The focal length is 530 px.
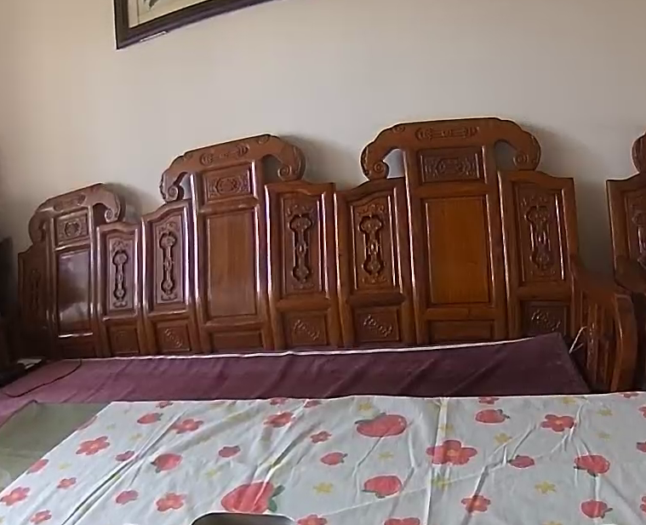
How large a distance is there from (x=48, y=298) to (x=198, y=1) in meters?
1.266

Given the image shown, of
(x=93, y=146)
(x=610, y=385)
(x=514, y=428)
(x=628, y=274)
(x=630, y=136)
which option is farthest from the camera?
(x=93, y=146)

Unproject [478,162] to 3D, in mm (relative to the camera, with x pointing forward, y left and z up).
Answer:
(1460, -438, 304)

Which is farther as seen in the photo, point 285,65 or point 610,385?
point 285,65

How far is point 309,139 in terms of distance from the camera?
5.401 feet

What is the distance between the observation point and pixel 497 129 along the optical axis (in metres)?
1.432

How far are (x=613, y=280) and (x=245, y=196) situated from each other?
1.112 meters

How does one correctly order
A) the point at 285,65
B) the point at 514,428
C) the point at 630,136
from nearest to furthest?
the point at 514,428
the point at 630,136
the point at 285,65

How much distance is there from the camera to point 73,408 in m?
1.031

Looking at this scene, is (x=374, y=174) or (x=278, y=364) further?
(x=374, y=174)

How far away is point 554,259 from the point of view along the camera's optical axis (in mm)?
1380

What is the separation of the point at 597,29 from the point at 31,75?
212.1 centimetres

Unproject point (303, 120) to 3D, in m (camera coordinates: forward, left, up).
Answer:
(1.643, 0.067, 0.459)

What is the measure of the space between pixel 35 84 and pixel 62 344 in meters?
1.116

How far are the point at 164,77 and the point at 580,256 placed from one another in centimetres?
149.1

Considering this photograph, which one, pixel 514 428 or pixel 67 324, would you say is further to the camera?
pixel 67 324

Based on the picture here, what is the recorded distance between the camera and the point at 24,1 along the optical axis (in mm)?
1892

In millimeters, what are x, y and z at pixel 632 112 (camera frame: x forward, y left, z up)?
(1338, -894, 503)

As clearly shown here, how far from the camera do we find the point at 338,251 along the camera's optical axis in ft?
5.166

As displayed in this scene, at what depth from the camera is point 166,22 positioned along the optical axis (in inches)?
67.13

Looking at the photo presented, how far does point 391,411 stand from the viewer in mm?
822

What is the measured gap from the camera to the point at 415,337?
148.5 cm

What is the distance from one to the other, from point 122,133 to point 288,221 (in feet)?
2.536
